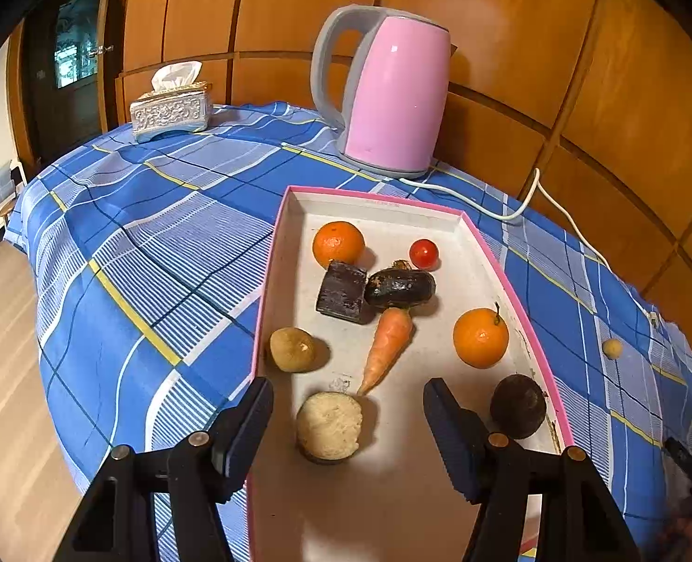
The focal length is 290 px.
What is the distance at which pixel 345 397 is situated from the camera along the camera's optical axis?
0.128m

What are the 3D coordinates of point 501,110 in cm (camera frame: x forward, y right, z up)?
(39.1, 27.4, 31.2)

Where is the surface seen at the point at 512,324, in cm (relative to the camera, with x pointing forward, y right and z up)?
(19.8, 13.2, -3.2)

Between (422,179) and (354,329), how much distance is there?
11.87 inches

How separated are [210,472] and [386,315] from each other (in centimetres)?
13.7

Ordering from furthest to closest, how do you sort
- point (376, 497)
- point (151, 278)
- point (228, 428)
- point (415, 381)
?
point (151, 278) > point (415, 381) > point (376, 497) > point (228, 428)

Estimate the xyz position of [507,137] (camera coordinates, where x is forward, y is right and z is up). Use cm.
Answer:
(41.2, 29.0, 26.7)

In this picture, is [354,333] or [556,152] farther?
[556,152]

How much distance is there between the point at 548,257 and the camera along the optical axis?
1.100ft

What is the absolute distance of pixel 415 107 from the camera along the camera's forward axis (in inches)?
12.21

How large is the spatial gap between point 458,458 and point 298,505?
0.088 metres

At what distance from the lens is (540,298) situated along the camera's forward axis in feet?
0.866

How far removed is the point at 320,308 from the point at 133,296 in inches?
5.71

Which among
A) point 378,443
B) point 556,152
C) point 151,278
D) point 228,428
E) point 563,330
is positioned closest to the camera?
point 228,428

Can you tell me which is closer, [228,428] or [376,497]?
[228,428]

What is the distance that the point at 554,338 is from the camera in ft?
0.738

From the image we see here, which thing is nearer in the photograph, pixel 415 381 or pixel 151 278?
pixel 415 381

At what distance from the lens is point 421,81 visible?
0.940ft

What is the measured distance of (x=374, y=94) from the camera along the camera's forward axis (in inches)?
11.98

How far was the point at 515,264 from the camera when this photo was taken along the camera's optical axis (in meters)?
0.295

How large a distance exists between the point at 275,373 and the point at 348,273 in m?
0.074

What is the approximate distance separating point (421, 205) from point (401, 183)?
0.103 metres

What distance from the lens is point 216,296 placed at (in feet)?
0.620
